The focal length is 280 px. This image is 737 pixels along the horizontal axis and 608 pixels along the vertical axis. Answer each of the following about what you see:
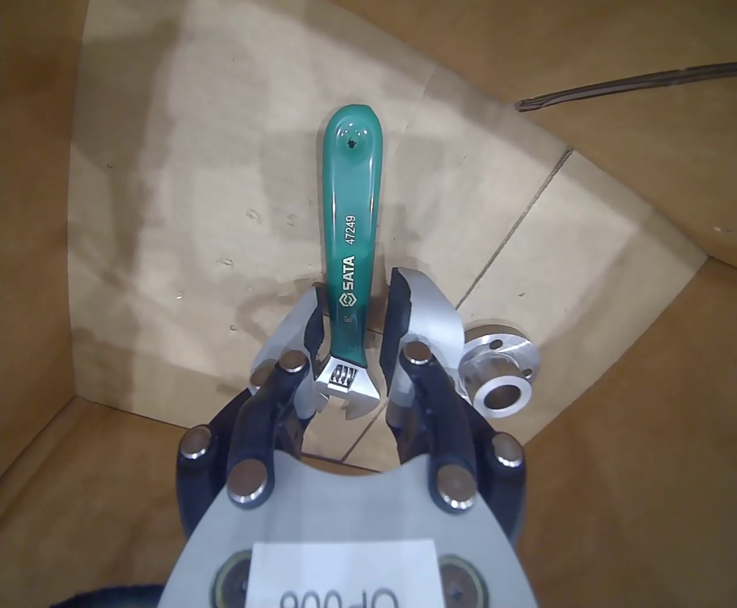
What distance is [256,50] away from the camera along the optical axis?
8.6 cm

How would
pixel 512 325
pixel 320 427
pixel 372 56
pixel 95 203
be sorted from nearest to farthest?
1. pixel 372 56
2. pixel 95 203
3. pixel 512 325
4. pixel 320 427

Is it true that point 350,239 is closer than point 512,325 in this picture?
Yes

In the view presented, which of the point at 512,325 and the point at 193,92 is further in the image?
the point at 512,325

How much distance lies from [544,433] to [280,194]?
22.4 centimetres

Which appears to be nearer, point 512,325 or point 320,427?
point 512,325

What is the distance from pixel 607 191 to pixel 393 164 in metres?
0.095

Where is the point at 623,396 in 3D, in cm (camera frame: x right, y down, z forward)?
(15.5, 6.0, 14.8)

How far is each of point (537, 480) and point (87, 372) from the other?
0.931 ft

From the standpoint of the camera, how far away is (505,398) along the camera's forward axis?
142mm

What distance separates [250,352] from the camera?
0.144 m

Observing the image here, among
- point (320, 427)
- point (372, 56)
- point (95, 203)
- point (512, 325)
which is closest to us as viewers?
point (372, 56)

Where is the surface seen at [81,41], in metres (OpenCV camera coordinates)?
(-0.094, -0.087, 0.083)

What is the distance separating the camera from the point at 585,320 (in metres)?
0.144

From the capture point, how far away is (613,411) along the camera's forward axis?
15.0 cm

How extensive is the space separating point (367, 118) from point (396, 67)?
0.020 m

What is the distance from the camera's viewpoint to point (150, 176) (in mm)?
104

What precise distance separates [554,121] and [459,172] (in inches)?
1.40

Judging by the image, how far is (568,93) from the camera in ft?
0.238

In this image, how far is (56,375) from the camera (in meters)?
0.135

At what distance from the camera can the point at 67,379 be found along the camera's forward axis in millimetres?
144

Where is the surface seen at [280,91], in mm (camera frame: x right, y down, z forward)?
(-26, -69, 92)
